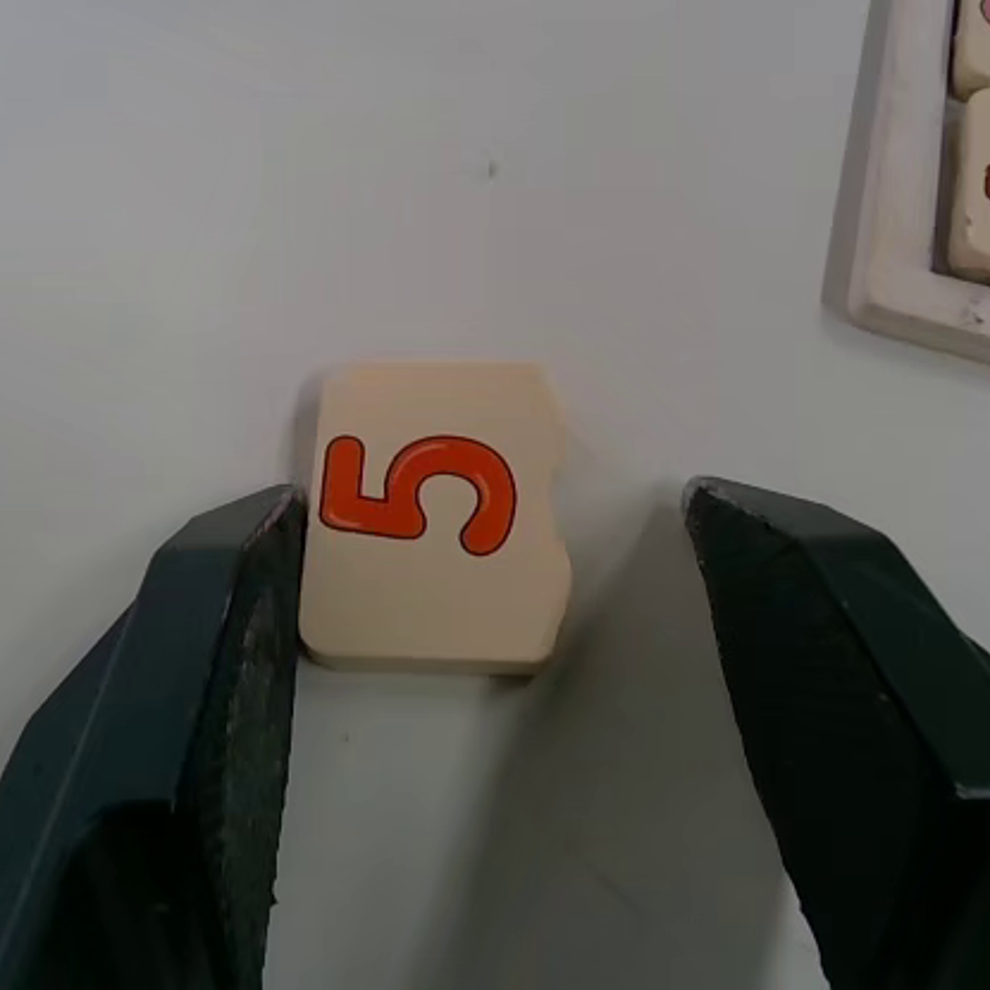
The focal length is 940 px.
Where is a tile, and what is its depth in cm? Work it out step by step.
Position in the image: (437, 571)
Edges: (313, 517), (552, 517)
Size in pixels = 552 - 313 = 239 px
True size ≈ 2.5 cm
Distance from the camera = focal length · true size / size in pixels = 940 · 2.5 / 239 = 9.8 cm
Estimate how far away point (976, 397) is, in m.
0.11
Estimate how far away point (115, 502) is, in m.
0.10
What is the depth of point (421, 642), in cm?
9.2
